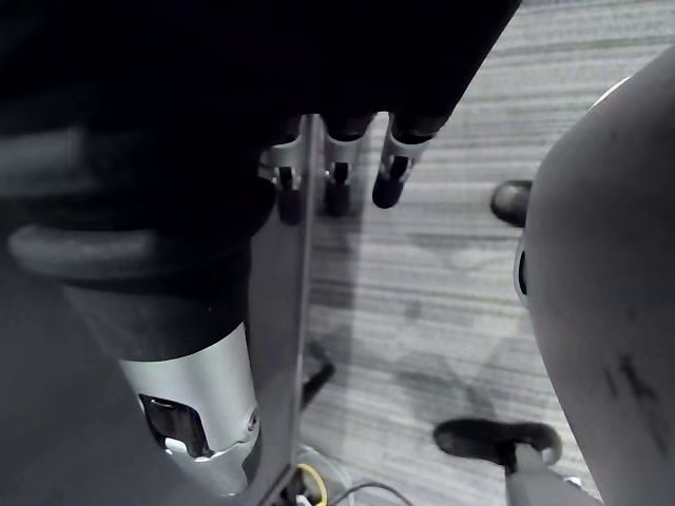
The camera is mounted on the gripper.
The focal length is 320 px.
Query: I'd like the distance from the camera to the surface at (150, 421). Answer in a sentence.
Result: From the viewpoint of this photo, the surface at (150, 421) is 7.1 cm away.
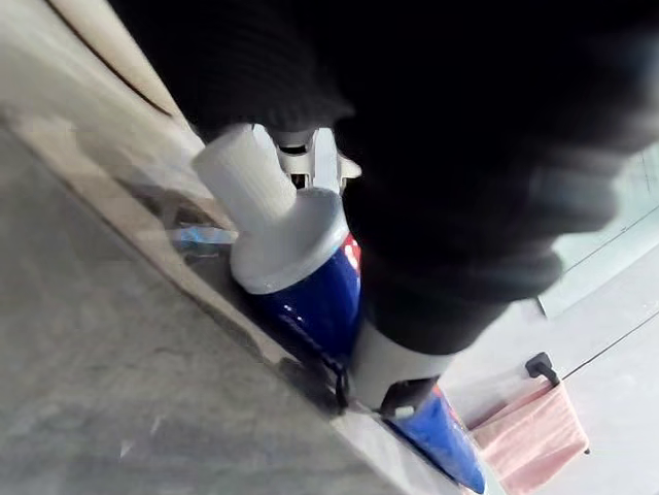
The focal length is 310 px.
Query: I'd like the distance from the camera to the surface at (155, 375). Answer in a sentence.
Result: From the viewpoint of this photo, the surface at (155, 375) is 7.1 cm away.
